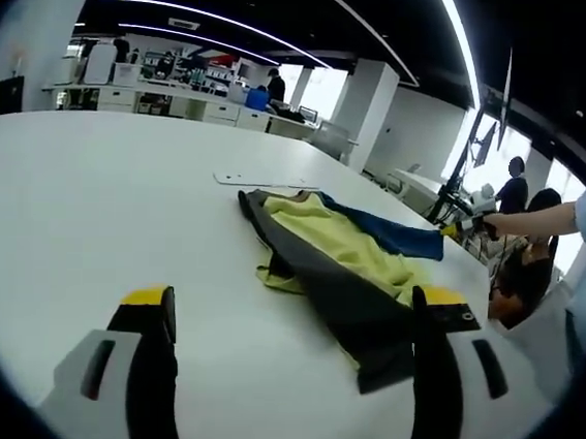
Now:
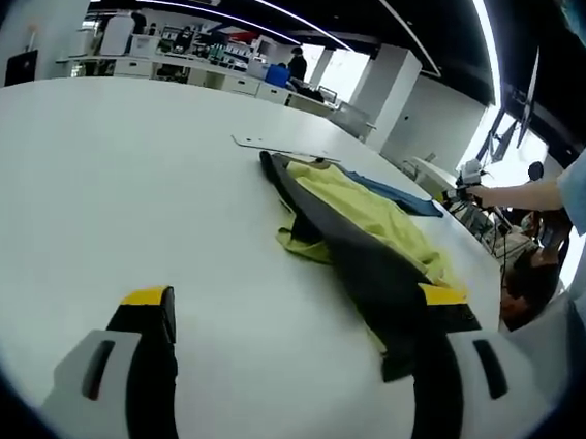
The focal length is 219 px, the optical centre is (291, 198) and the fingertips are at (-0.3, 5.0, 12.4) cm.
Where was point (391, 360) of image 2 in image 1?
[365, 375]
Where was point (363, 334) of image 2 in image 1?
[338, 354]
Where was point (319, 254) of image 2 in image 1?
[295, 287]
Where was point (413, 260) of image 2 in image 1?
[384, 285]
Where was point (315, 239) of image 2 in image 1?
[291, 273]
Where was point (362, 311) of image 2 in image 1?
[336, 335]
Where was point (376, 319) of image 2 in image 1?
[350, 340]
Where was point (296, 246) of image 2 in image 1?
[273, 281]
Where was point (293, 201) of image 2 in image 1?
[269, 240]
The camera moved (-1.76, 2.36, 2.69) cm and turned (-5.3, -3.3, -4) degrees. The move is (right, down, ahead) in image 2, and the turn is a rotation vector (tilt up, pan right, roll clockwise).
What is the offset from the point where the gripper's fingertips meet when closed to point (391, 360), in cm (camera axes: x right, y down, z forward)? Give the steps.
Same point in image 1: (365, 375)
Lens distortion: too large to triangulate
Depth ~ 13.5 cm
Right of the camera ~ 8.8 cm
Down from the camera ~ 14.2 cm
From the fingertips = (right, down, depth) - fingertips = (8.8, 14.2, 13.5) - (-0.3, 5.0, 12.4) = (9.1, 9.2, 1.1) cm
Is that point where the fingertips would close? no
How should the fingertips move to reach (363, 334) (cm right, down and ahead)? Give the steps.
Same point in image 1: (338, 354)
Lens distortion: too large to triangulate
Depth ~ 16.3 cm
Right of the camera ~ 6.6 cm
Down from the camera ~ 12.4 cm
From the fingertips = (right, down, depth) - fingertips = (6.6, 12.4, 16.3) - (-0.3, 5.0, 12.4) = (6.9, 7.4, 3.9) cm
Is that point where the fingertips would close? no
